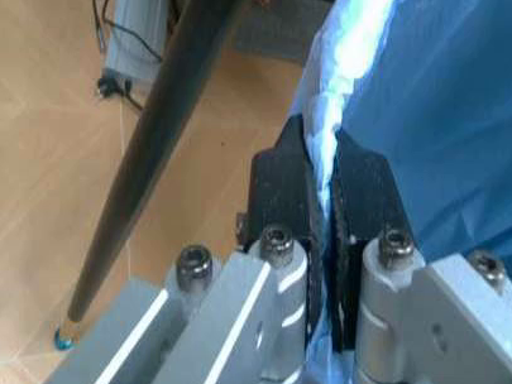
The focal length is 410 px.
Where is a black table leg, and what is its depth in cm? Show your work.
Position in the image: (162, 115)
Endpoints: (127, 148), (165, 164)
Size in pixels = sqrt((165 - 127)^2 + (164 - 148)^2) = 41 px
True size ≈ 4.5 cm
Depth = focal length * true size / size in pixels = 410 * 4.5 / 41 = 45.0 cm
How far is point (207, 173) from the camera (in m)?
1.041
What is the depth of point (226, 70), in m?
1.201
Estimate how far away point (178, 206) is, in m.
0.966
